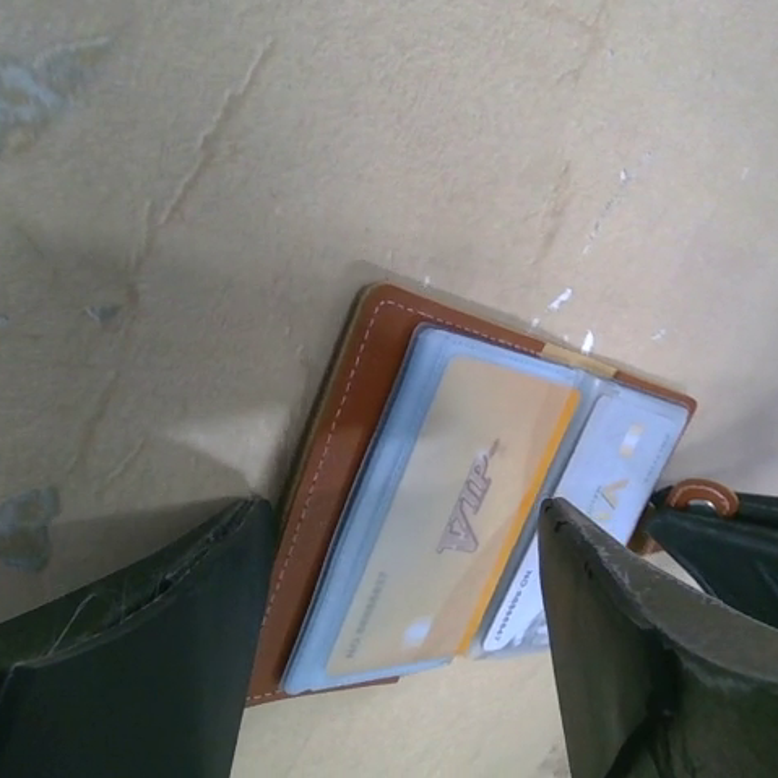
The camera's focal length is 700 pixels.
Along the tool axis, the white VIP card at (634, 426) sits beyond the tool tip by 2.3in.
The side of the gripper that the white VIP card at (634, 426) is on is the right.
